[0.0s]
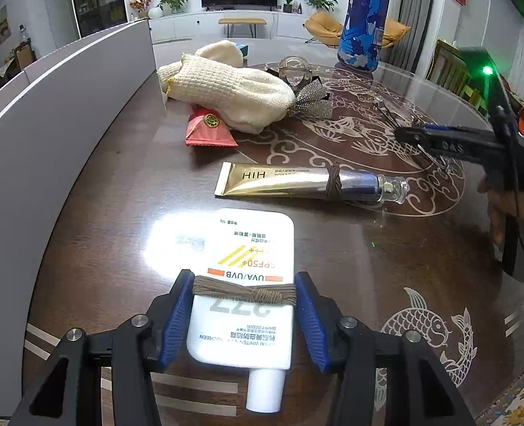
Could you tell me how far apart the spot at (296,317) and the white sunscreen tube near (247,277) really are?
The distance is about 3.4 cm.
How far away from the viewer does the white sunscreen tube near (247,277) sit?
Looks like 9.6 cm.
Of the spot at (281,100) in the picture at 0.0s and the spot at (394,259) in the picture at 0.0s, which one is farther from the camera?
The spot at (281,100) in the picture at 0.0s is deeper.
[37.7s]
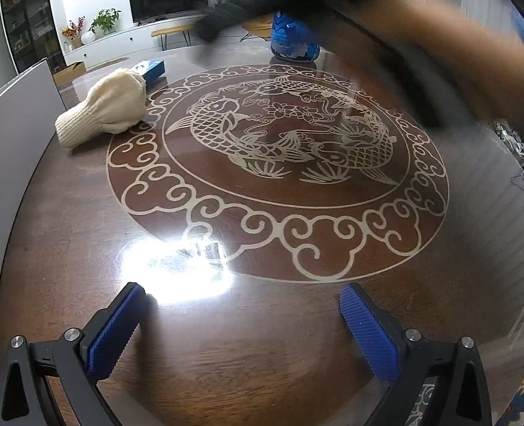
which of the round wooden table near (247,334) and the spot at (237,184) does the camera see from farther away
I'd go with the spot at (237,184).
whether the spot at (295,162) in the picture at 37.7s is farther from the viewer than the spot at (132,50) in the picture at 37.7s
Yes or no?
no
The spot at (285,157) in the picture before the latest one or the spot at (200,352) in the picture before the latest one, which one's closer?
The spot at (200,352) in the picture before the latest one is nearer the lens.
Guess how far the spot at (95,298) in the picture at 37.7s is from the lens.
10.6 cm or so.
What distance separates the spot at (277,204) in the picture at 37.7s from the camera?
The spot at (277,204) in the picture at 37.7s sits about 15.6 cm away.
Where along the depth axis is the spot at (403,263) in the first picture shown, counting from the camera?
About 12.5 cm from the camera.
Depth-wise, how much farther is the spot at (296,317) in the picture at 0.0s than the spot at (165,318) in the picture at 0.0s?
My estimate is 3.2 cm.
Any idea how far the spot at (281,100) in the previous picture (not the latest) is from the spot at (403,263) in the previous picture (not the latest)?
The distance is about 14.7 cm.
